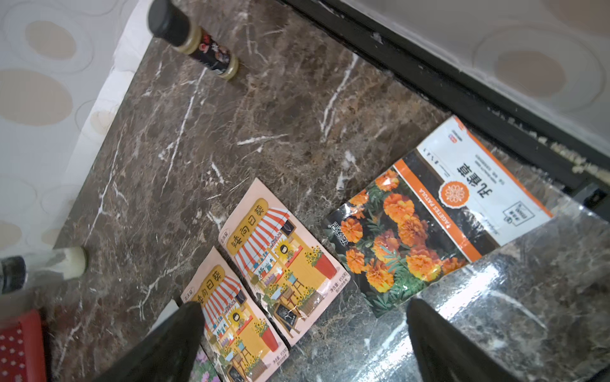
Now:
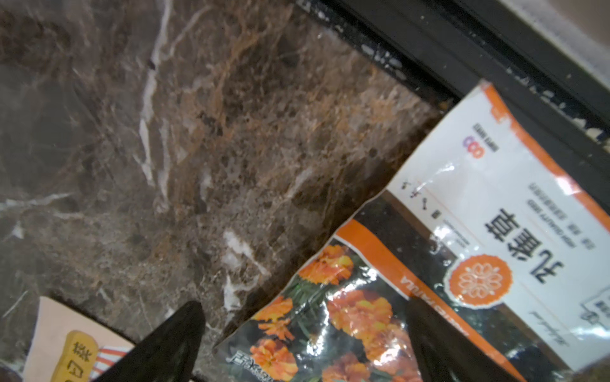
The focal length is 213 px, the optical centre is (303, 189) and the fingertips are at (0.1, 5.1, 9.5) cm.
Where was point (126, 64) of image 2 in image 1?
[327, 91]
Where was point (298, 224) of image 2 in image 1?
[377, 148]
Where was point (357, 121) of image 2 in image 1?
[405, 109]
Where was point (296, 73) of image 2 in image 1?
[386, 94]
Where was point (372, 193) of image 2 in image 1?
[410, 136]
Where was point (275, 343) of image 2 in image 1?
[354, 220]
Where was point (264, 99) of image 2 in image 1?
[372, 102]
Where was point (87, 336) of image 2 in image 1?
[265, 201]
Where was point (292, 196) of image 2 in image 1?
[376, 137]
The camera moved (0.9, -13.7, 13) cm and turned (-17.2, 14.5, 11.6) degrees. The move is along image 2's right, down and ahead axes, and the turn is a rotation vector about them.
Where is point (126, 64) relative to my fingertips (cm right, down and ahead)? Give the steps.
Match in image 1: (327, 91)
Lens distortion: small
With the camera's turn undone = (327, 91) rotated by (17.2, -14.5, -11.6) degrees = (239, -2)
Shift in x = 239 - 126 = 113 px
Pixels from centre = 239 - 303 = -64 px
Depth = (focal length * move right - pixels from centre * move ahead) / shift = (213 * 0.9 - (-64) * 13) / 113 = (191.7 - (-832)) / 113 = 1023.7 / 113 = 9.1 cm
Right of the camera ≈ -7.6 cm
Down from the camera ≈ -5.0 cm
Offset = (right, down, depth) - fingertips = (-7.6, -5.0, 9.1) - (0.1, 5.1, 9.5) = (-7.7, -10.1, -0.4) cm
Is that point where the fingertips would close? no
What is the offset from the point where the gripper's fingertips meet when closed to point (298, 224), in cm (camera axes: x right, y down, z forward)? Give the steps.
Match in image 1: (377, 148)
Lens distortion: small
With the camera's turn undone = (377, 148) rotated by (17.2, -14.5, -11.6) degrees = (308, 69)
Shift in y = 69 - 224 = -155 px
Pixels from centre = 69 - 189 = -120 px
Depth = (focal length * move down - pixels from centre * move ahead) / shift = (213 * (-13.7) - (-120) * 13) / (-155) = (-2918.1 - (-1560)) / (-155) = -1358.1 / (-155) = 8.8 cm
Right of the camera = (x - centre x) * depth / focal length = (298 - 303) * 8.8 / 213 = -0.2 cm
Down from the camera = (y - centre y) * depth / focal length = (224 - 189) * 8.8 / 213 = 1.4 cm
Offset = (right, down, depth) - fingertips = (-0.2, 1.4, 8.8) - (0.1, 5.1, 9.5) = (-0.3, -3.7, -0.7) cm
Is that point where the fingertips would close? no
